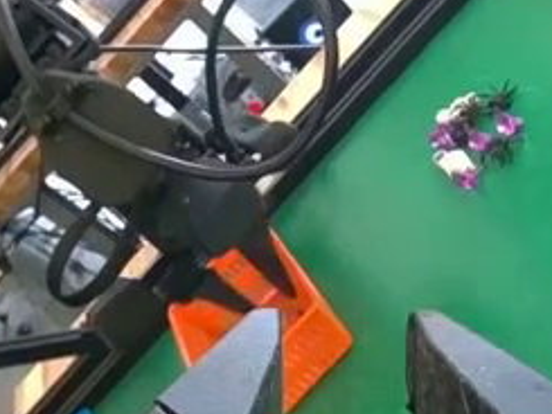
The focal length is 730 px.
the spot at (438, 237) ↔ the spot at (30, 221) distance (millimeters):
1533
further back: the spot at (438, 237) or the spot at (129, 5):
spot at (129, 5)
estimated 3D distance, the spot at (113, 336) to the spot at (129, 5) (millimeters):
1394
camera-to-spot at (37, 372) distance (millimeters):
865
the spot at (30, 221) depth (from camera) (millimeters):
1861
